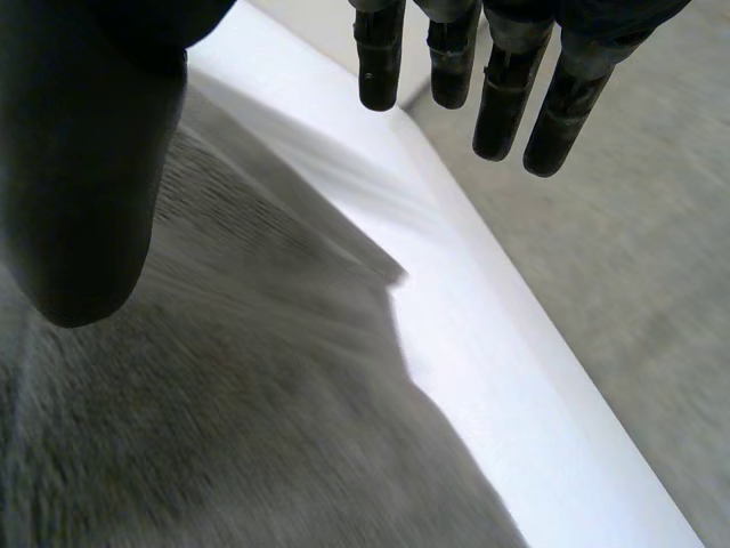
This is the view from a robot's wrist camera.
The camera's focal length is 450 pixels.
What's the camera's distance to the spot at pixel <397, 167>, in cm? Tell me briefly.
Somewhere near 62.6 cm.

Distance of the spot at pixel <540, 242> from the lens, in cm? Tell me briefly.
About 68.5 cm.

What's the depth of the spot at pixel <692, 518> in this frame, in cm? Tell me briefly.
Estimated at 51.1 cm.

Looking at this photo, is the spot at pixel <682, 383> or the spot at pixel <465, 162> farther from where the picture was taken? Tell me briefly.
the spot at pixel <465, 162>

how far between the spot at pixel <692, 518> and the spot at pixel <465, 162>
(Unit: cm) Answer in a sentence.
The distance is about 59.0 cm.

